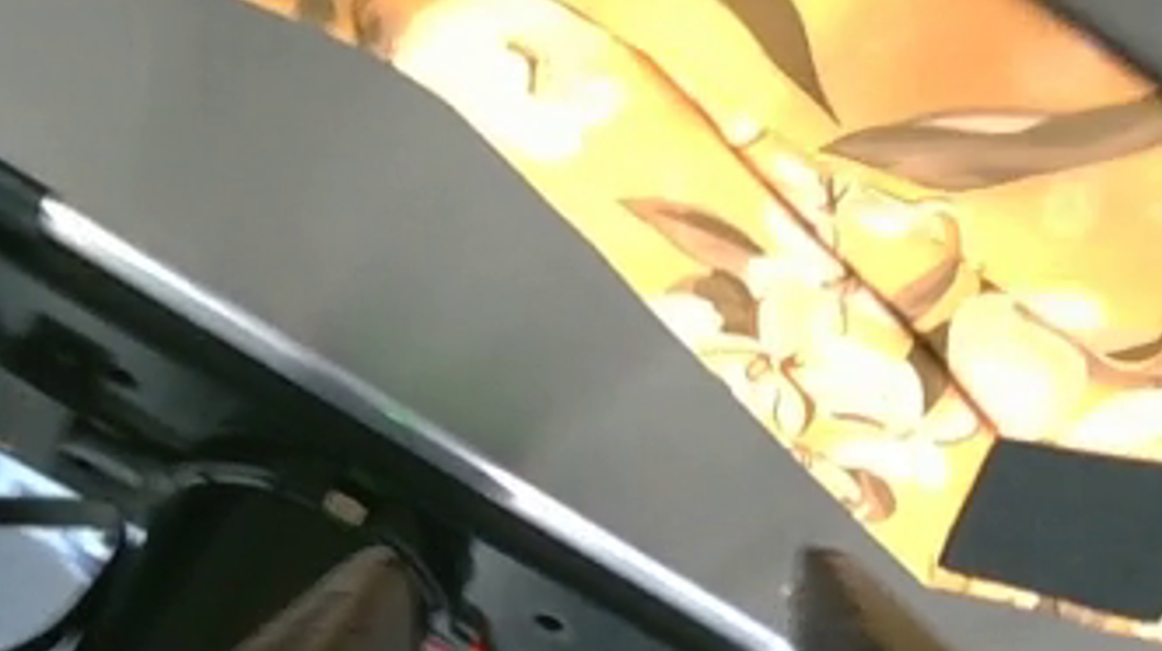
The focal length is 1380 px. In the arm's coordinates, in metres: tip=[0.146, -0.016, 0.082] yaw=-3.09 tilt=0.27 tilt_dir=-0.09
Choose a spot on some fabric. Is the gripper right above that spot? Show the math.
Fabric: pixel (922, 218)
Going straight down, the gripper lands at: (742, 174)
Error right in the image ≈ 0.026 m
Error up in the image ≈ -0.001 m
Image right, in the arm's axes = (cos(yaw), sin(yaw)) = (cos(-3.09), sin(-3.09)) = (-0.999, -0.052)
Image up, in the arm's axes = (-sin(yaw), cos(yaw)) = (0.052, -0.999)
Move = error right × image right + error up × image up = 0.026 × (-0.999, -0.052) + (-0.001) × (0.052, -0.999) = (-0.026, 0.000) m
New position = tip + move = (0.146, -0.016) + (-0.026, 0.000) = (0.120, -0.016) m
Distance to move = √((-0.026)² + 0.000²) = 0.026 m
Lined up (within 0.02 m)? 0.026 ≥ 0.02, so no
